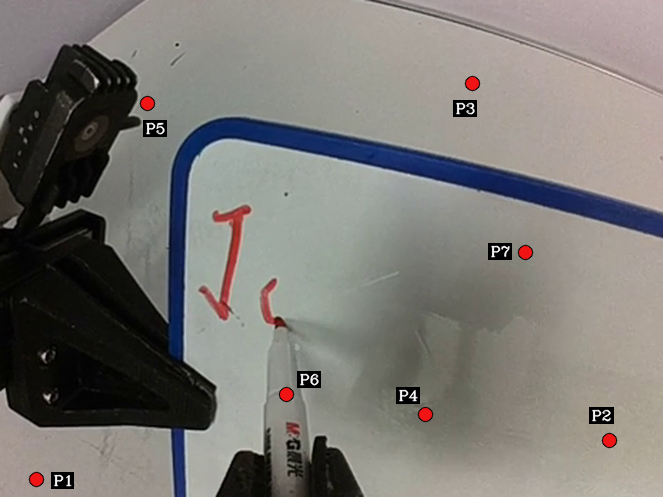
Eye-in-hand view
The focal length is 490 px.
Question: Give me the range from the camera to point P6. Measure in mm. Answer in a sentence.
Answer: From the viewpoint of this photo, point P6 is 102 mm away.

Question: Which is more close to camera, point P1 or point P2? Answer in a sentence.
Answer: Of point P1 and point P2, the shallower in depth is point P2.

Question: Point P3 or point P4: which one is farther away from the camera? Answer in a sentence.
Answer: Of point P3 and point P4, the one sitting further away is point P3.

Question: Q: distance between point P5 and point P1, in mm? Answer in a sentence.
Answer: Point P1 lies at a distance from point P5 of about 354 mm.

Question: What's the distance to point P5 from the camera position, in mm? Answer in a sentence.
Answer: The camera is separated from point P5 by 449 mm.

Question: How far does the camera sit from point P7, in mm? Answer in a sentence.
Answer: The distance from the camera to point P7 is 112 mm.

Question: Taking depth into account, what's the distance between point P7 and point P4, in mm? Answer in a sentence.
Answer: A straight line from point P7 to point P4 would be 58 mm long.

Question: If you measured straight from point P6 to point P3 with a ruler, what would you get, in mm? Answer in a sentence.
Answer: The distance of point P6 from point P3 is about 411 mm.

